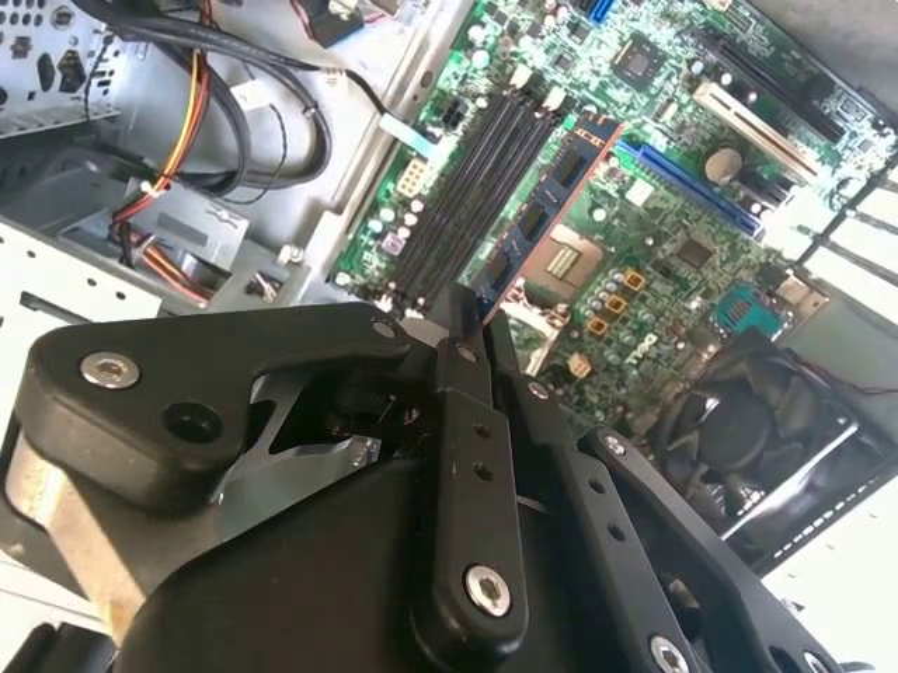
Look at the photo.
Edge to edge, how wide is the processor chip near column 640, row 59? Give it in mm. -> 23 mm
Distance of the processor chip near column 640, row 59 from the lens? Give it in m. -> 0.289 m
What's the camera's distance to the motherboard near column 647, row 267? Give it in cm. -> 34.6 cm
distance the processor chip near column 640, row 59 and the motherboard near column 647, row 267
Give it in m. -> 0.119 m
